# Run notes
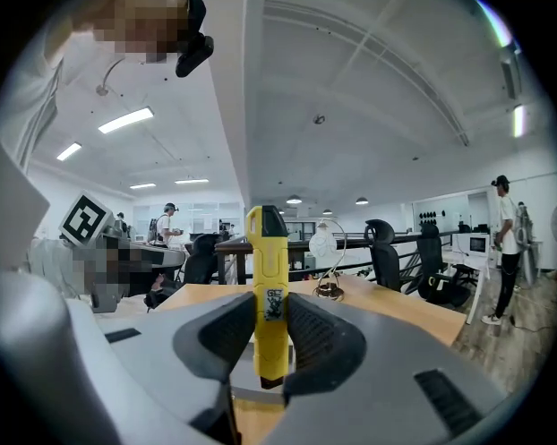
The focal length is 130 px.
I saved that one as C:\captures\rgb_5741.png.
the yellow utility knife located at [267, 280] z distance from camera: 10 cm
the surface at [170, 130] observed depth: 242 cm
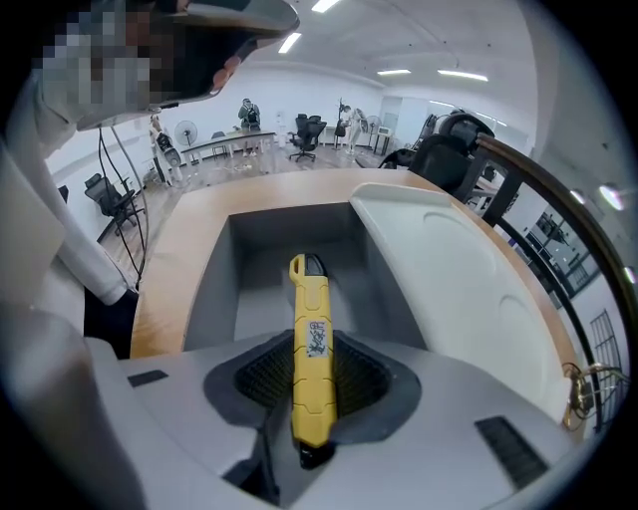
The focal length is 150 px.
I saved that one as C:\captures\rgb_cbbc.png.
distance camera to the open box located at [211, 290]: 9 cm
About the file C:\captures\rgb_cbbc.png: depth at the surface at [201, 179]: 258 cm
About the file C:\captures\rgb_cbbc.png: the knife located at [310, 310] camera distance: 11 cm
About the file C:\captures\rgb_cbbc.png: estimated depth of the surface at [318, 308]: 11 cm
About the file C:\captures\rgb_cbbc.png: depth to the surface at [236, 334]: 11 cm
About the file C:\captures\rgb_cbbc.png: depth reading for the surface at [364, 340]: 9 cm
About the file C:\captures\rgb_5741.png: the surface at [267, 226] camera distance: 10 cm
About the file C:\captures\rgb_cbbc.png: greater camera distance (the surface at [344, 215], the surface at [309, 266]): the surface at [344, 215]
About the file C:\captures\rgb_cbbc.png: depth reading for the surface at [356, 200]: 13 cm
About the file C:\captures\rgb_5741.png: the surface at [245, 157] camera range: 182 cm
